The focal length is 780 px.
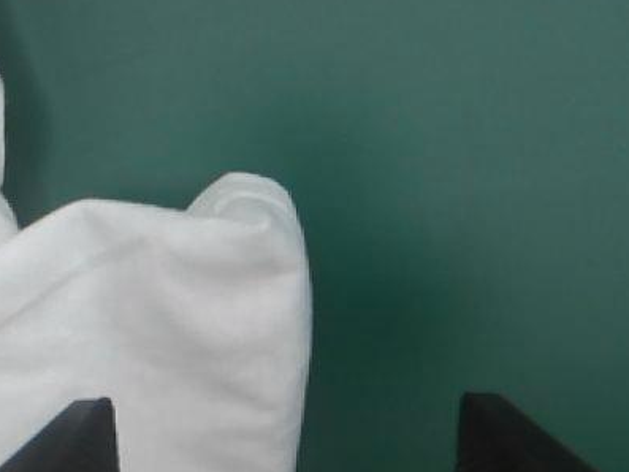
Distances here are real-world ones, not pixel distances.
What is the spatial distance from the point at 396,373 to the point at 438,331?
0.01 metres

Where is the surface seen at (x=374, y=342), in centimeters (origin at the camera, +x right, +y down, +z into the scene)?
(1.5, 2.7, 19.7)

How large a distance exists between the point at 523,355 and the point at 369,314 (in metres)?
0.04

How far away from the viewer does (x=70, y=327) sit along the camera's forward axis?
0.585 ft

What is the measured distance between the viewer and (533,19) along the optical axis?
7.60 inches

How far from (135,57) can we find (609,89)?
11.5cm

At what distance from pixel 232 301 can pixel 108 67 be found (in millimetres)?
67

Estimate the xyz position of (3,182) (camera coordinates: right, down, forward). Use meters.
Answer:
(-0.078, -0.013, 0.193)

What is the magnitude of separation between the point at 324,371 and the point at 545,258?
0.202 ft

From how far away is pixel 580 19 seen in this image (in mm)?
193

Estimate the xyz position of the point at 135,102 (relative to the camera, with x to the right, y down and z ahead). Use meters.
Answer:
(-0.044, -0.033, 0.192)

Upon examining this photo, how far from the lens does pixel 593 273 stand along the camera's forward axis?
0.20 m

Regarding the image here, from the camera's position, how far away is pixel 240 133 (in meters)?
0.19

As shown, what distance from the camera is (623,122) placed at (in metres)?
0.20

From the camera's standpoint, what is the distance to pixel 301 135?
193mm

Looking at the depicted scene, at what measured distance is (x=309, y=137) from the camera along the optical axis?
19.3 centimetres

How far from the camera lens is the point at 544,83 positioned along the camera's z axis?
0.19 m

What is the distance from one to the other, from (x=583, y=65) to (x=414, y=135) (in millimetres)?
43
